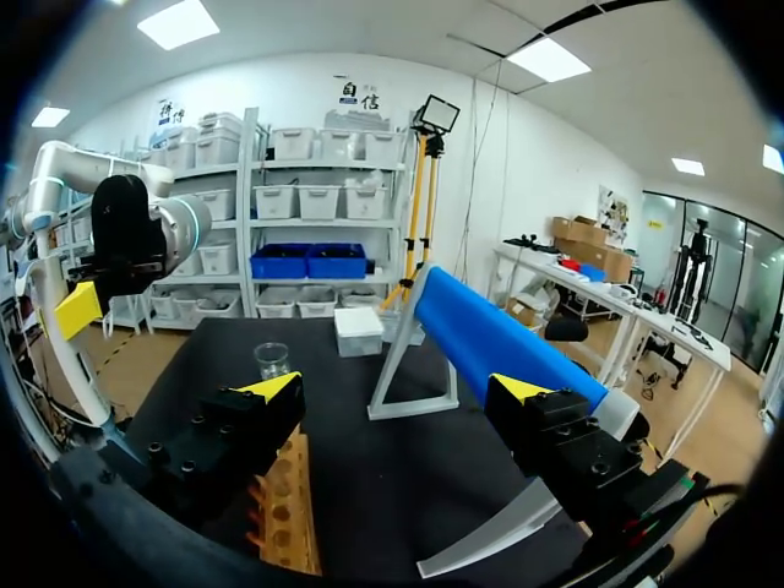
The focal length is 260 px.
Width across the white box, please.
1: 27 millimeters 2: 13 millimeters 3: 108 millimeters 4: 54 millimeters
3
